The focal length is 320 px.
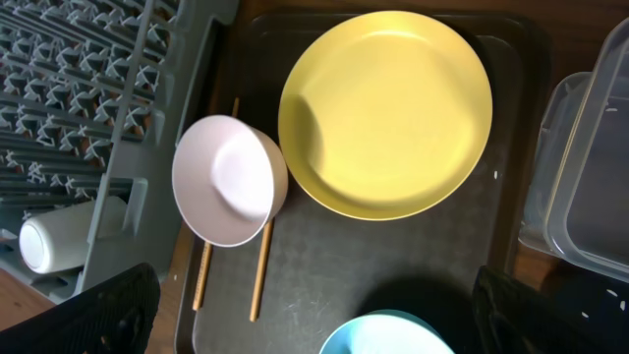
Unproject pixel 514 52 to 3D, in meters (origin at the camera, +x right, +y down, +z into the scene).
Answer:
(0.168, -0.102, 0.262)

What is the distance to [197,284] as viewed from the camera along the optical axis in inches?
14.08

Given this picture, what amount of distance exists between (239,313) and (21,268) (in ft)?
0.754

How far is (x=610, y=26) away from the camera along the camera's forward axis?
24.1 centimetres

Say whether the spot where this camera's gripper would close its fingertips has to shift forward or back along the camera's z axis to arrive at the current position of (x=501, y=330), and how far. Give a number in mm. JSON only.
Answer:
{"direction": "back", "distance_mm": 17}

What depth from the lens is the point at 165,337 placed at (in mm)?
372

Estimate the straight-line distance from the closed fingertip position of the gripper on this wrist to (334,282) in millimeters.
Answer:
221

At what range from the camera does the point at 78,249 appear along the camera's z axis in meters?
0.318

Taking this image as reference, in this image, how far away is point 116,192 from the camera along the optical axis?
30.4cm

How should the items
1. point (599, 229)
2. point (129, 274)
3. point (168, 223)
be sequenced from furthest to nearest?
point (168, 223) → point (599, 229) → point (129, 274)

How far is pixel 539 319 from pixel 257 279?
29.5 centimetres

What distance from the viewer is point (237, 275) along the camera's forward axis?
13.48 inches

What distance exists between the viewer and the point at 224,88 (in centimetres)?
36.1

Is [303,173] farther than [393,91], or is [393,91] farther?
[303,173]

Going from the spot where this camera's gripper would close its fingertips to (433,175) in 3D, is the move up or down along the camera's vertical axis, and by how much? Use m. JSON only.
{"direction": "up", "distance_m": 0.035}

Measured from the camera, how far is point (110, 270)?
310 mm

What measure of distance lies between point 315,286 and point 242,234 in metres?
0.088

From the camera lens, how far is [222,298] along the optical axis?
1.139 ft

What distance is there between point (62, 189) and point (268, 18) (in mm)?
366

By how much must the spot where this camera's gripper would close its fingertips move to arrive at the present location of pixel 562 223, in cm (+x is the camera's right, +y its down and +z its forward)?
(13.0, -1.0, 6.8)

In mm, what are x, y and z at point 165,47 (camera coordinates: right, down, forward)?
(-140, -122, 304)

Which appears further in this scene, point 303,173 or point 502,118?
point 303,173

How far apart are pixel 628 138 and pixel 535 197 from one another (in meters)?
0.074

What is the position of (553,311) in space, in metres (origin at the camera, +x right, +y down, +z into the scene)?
(0.052, 0.029, 0.067)

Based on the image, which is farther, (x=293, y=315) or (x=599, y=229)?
(x=293, y=315)

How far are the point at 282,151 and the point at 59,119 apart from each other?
1.107 ft

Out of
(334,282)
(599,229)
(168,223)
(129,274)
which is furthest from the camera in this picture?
(168,223)
